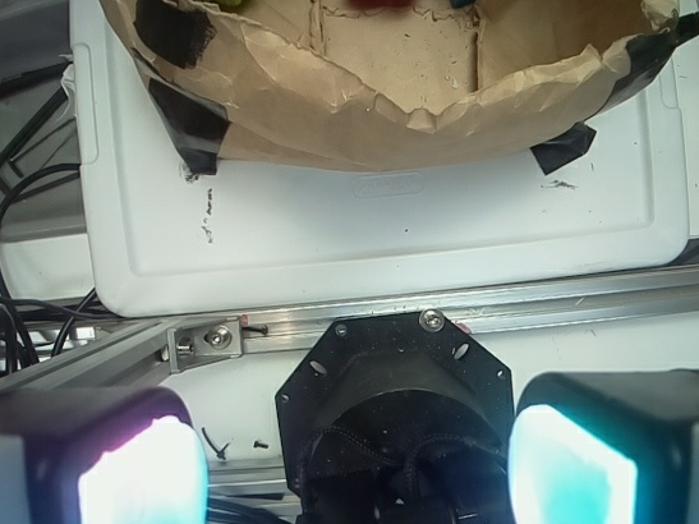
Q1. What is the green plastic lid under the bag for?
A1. The lid is white, not green; its purpose isn't shown.

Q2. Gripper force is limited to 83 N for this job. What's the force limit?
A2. 83 N

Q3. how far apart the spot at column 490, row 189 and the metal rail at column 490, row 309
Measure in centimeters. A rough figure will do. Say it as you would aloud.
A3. eight centimetres

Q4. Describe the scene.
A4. An open brown paper bag with black tape on it sits on a white plastic lid, with bits of colourful items just visible inside. Below it are metal rails and a black angular plate with dark cords. Two glowing gripper fingers show at the bottom corners, and black cables lie at the left.

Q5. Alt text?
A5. A robot gripper's view of a taped brown paper bag on a white lid beside metal rails.

